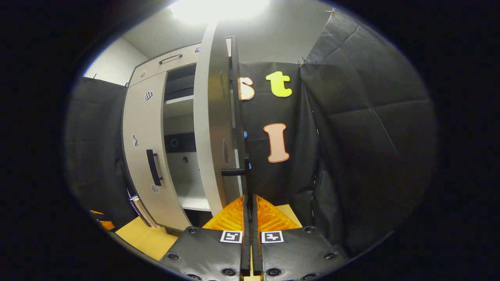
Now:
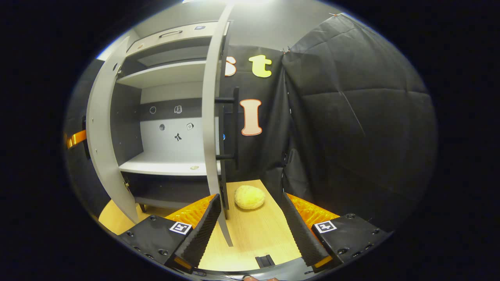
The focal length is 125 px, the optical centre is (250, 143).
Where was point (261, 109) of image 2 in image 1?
[287, 134]
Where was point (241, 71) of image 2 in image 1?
[261, 93]
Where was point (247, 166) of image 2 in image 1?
[275, 190]
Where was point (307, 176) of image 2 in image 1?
[335, 199]
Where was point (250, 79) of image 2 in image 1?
[270, 100]
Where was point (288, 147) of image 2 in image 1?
[317, 170]
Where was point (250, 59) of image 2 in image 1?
[267, 78]
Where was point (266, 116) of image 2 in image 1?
[292, 140]
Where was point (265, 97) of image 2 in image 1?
[289, 120]
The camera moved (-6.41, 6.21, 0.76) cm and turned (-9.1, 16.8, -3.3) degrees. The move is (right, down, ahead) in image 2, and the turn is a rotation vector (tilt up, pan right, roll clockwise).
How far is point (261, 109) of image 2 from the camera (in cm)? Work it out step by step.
Same point in image 1: (287, 134)
Lens distortion: too large to triangulate
Estimated depth ~ 84.8 cm
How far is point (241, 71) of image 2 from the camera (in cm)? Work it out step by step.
Same point in image 1: (261, 93)
Lens distortion: too large to triangulate
Estimated depth ~ 76.8 cm
